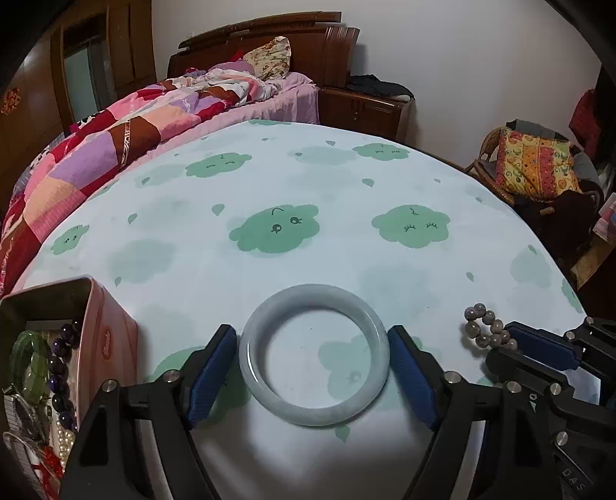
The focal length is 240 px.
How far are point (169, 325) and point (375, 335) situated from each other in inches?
4.56

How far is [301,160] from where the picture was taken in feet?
0.728

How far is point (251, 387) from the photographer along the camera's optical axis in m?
0.094

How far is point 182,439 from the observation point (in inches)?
1.74

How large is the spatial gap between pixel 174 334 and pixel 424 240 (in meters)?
0.179

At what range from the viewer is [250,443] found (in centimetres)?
8.4

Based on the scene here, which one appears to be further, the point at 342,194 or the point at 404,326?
the point at 342,194

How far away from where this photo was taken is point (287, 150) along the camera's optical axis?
0.234m

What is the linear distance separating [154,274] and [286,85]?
1.445 metres

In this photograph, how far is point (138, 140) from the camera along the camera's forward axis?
0.555 m

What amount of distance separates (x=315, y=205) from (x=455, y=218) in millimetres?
124

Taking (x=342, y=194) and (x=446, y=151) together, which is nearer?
(x=342, y=194)

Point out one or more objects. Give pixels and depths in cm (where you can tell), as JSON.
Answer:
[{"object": "jade bangle", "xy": [314, 356]}, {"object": "counter", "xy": [347, 185], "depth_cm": 19.9}]

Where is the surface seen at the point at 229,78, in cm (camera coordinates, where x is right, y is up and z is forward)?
(-42.9, 99.2, 91.0)

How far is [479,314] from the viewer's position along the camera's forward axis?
0.109 meters

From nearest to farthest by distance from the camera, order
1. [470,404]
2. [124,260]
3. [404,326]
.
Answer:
1. [470,404]
2. [404,326]
3. [124,260]

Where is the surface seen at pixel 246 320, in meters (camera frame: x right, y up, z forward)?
(-0.035, -0.030, 0.124)

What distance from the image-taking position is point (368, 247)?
0.158 meters
